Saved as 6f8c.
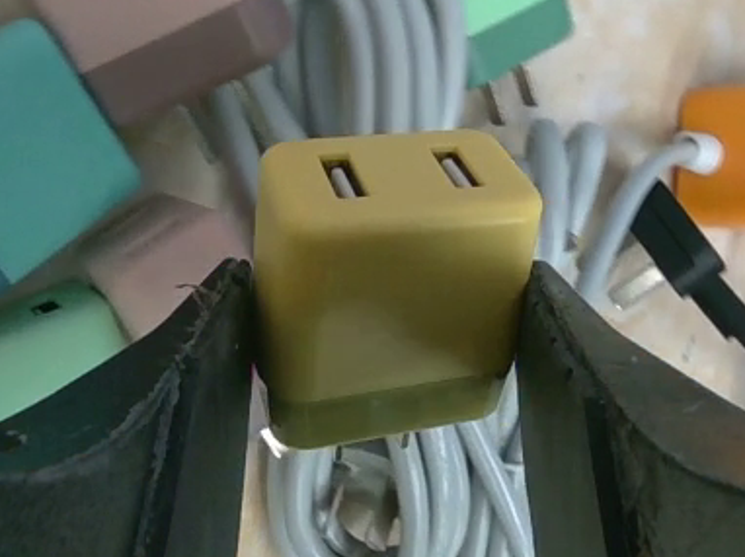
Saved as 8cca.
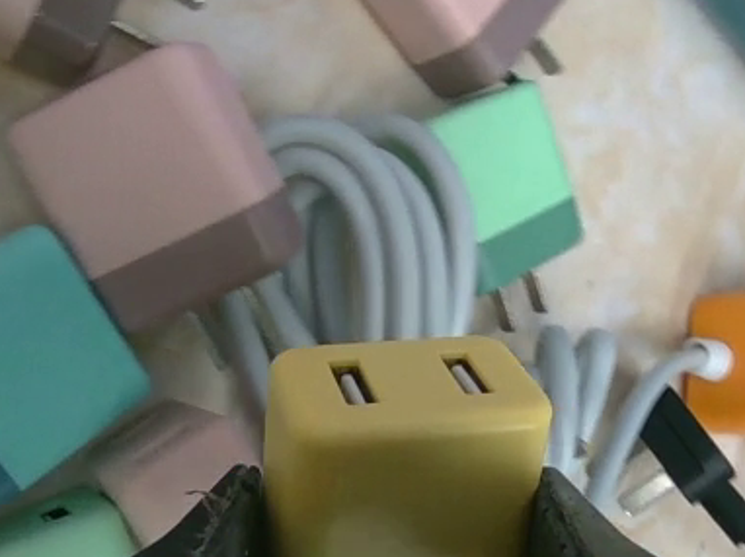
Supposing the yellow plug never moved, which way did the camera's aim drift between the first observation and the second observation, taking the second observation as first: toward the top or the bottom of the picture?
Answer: the bottom
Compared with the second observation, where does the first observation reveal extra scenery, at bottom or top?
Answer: bottom
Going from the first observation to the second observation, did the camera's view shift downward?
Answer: no
